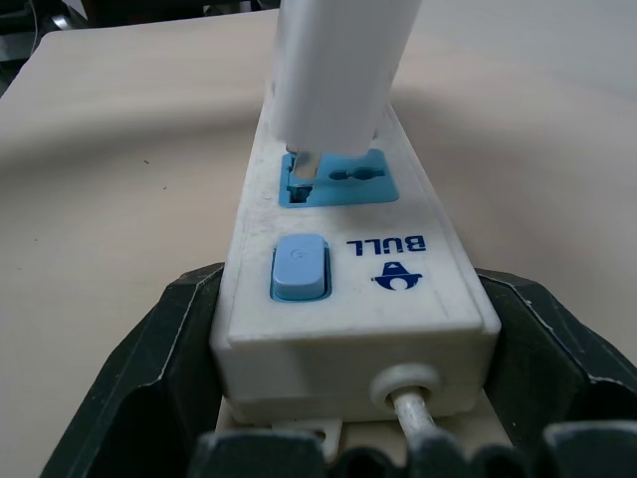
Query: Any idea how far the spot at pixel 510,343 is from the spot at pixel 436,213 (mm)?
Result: ~37 millimetres.
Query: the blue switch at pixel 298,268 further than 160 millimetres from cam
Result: No.
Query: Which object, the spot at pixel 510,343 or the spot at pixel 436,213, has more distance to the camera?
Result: The spot at pixel 436,213.
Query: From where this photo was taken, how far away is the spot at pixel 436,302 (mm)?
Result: ~75 millimetres.
